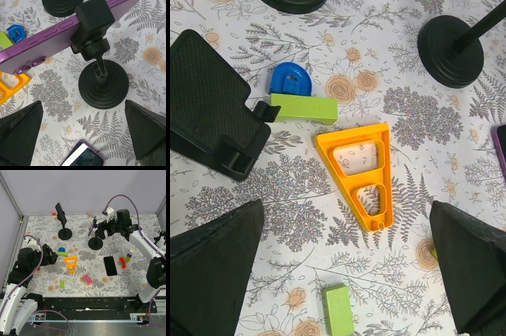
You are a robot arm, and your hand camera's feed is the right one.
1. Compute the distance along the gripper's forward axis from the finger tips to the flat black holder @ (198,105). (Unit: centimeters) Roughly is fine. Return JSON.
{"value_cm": 10}
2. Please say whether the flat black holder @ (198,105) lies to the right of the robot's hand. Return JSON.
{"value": false}
